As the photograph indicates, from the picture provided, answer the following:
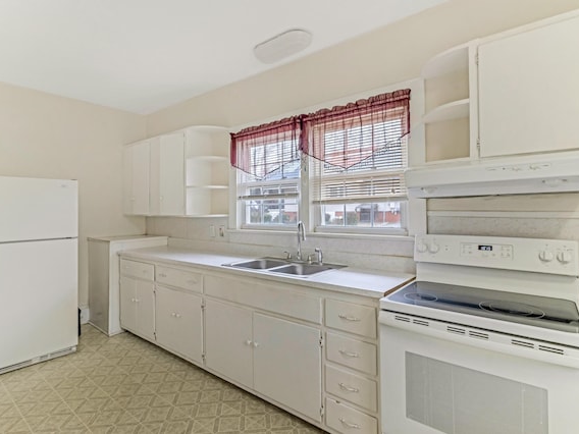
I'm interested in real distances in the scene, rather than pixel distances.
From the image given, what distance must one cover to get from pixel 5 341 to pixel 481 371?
342cm

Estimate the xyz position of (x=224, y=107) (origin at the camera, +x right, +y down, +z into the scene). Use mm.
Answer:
(-669, -1131, 3301)

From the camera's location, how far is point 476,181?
1.43 meters

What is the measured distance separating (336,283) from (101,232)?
3.30m

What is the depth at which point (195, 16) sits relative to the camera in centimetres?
211

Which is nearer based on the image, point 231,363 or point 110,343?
point 231,363

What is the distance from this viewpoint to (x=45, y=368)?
2.74 meters

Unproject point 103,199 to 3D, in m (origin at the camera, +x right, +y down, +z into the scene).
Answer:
(-2.27, -0.22, 3.90)

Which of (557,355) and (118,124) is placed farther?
(118,124)

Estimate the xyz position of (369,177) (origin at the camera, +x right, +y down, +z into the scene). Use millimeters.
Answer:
(593, -290, 2369)

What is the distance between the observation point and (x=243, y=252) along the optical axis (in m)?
3.08

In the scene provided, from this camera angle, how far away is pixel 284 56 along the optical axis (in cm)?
258

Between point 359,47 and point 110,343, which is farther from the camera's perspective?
point 110,343

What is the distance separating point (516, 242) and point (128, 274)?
3318 mm

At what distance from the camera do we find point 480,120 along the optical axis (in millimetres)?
1608

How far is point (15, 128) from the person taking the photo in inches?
127

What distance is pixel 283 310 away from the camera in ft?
6.60

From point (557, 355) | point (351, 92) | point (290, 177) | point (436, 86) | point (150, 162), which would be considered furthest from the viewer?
point (150, 162)

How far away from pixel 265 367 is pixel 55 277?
7.09 feet

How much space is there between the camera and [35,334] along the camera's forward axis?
2.79 meters

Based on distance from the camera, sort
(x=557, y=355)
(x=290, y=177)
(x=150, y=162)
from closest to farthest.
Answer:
(x=557, y=355) < (x=290, y=177) < (x=150, y=162)

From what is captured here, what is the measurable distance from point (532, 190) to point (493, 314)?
68cm

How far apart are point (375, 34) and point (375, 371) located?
7.20 ft
